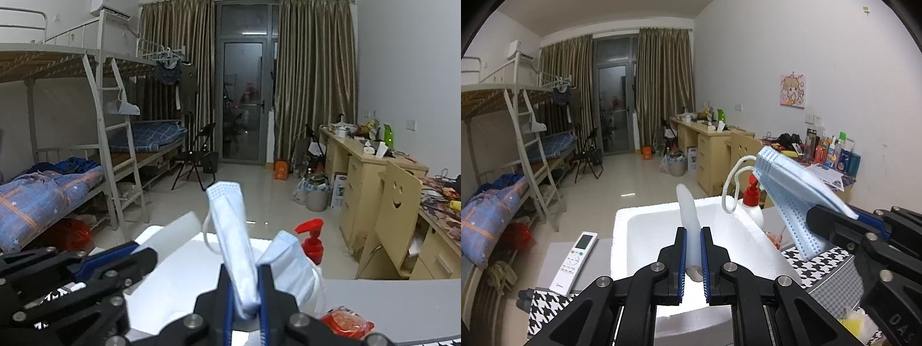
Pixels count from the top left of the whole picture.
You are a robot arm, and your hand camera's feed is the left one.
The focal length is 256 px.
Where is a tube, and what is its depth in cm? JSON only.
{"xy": [182, 231], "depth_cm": 20.4}
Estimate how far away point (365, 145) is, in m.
1.78
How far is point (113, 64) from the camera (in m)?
1.62
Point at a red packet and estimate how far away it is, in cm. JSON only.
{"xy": [346, 324], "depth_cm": 33.5}
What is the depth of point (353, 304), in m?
0.40
